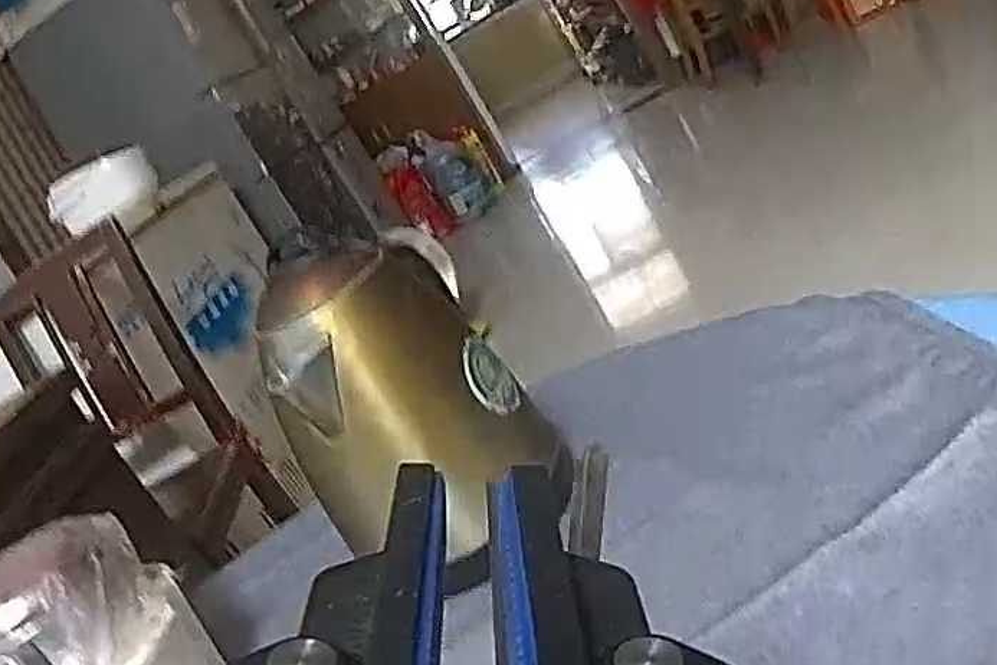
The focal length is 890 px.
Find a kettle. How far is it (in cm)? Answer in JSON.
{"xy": [377, 372], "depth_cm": 50.5}
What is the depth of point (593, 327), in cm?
238.5
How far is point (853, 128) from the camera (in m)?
2.575
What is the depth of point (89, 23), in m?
2.779
